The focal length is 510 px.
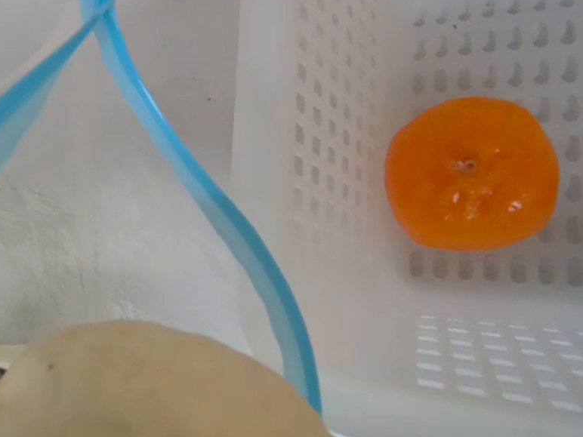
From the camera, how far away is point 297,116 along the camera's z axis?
17.4cm

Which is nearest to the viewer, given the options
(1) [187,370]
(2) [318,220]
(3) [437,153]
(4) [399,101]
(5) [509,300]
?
(1) [187,370]

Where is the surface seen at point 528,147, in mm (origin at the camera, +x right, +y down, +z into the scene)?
(80, -24, 205)

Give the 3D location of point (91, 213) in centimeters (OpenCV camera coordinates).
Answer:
(-12.2, -0.2, 29.3)

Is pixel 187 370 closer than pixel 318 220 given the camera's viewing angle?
Yes

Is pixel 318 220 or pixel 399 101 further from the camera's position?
pixel 399 101

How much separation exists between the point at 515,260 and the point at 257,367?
18.1cm

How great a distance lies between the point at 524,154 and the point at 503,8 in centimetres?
8.7

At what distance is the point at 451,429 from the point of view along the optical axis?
144mm

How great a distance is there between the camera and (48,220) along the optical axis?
299 millimetres

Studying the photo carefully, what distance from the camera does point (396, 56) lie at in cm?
26.6

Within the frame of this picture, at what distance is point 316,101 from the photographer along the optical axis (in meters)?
0.189

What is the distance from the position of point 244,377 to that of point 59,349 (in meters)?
0.031

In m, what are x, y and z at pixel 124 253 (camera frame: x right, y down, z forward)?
(-0.098, 0.019, 0.284)

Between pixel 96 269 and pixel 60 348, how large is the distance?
22.1cm

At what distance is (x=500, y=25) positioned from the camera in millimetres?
257

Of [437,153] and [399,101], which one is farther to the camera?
[399,101]

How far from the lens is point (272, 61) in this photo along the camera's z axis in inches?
6.69

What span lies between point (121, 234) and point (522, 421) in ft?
0.704

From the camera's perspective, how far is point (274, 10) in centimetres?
17.2

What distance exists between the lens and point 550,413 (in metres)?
0.145

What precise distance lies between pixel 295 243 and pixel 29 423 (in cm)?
10.2

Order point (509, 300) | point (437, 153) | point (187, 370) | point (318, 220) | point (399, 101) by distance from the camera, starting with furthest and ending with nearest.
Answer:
point (399, 101), point (509, 300), point (437, 153), point (318, 220), point (187, 370)
